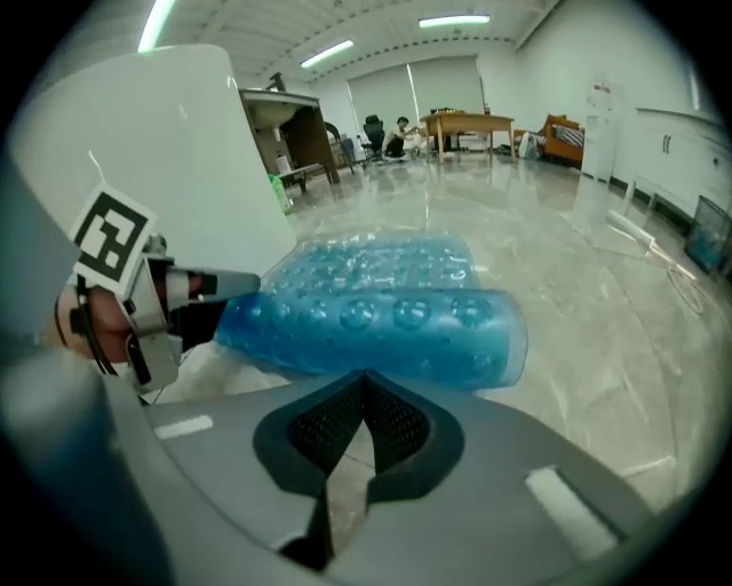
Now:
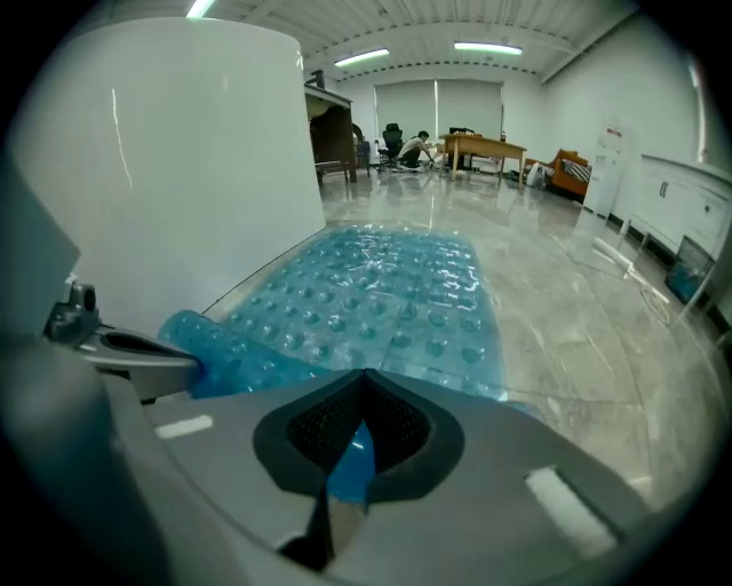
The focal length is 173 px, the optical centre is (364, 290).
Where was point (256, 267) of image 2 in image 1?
hidden
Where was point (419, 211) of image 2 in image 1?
[408, 205]
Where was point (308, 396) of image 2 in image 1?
on the gripper
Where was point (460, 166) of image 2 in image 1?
[447, 148]
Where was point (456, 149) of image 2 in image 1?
[440, 130]
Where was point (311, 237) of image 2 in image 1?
[279, 263]
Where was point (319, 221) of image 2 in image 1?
[287, 241]
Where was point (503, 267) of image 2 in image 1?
[515, 276]
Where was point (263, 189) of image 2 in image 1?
[207, 225]
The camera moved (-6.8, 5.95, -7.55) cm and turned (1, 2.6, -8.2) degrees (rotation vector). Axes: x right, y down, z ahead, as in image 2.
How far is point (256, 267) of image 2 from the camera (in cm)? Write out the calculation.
Match in image 1: hidden, so can't triangulate
Depth: about 35.5 cm
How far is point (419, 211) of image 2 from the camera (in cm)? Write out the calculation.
Match in image 1: (408, 205)
Lens distortion: small
Without the rotation = (408, 205) rotated by (-1, -2.6, 8.2) degrees = (411, 216)
Shift in x = 411 - 419 = -8 px, too small to triangulate
Depth: about 58.5 cm
